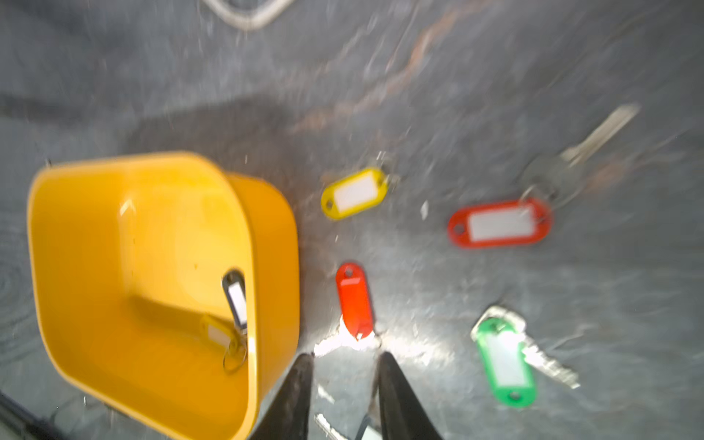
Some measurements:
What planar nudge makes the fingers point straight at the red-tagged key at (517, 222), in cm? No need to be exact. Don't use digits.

Nine centimetres to the right and three centimetres up.

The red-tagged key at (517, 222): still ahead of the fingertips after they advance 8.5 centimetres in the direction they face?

No.

